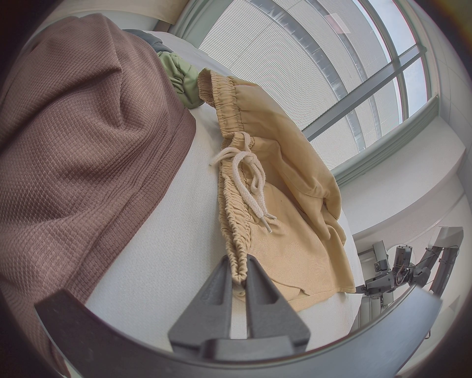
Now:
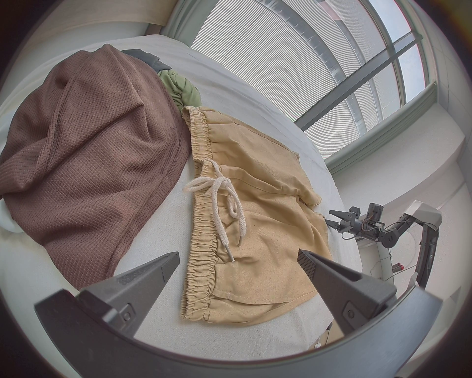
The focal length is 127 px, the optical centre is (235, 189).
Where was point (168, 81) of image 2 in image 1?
[168, 62]
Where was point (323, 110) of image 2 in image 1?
[324, 125]
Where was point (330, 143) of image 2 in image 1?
[328, 158]
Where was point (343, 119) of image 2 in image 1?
[342, 134]
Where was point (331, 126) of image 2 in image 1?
[330, 142]
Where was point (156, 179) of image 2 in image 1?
[120, 196]
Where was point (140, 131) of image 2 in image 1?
[107, 109]
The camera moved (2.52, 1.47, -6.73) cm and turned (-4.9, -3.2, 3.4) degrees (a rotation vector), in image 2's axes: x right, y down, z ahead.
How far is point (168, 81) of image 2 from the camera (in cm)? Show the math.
In image 1: (168, 62)
Lens distortion: too large to triangulate
Depth ~ 18.6 cm
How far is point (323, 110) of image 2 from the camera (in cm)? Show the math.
In image 1: (324, 125)
Lens distortion: too large to triangulate
Depth ~ 103.8 cm
